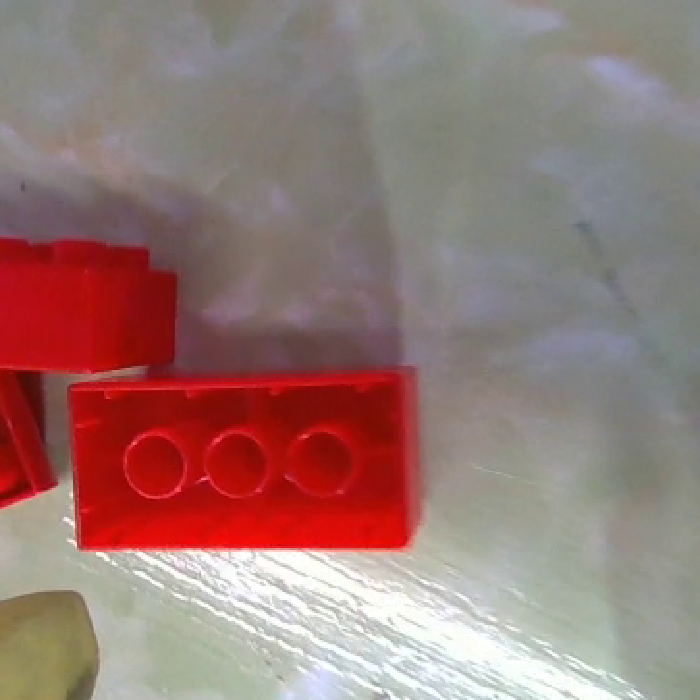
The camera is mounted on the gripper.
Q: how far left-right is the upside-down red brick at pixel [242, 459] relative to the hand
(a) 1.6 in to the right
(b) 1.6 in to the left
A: b
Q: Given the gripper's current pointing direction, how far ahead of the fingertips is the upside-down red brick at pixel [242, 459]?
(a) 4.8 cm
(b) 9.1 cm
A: a
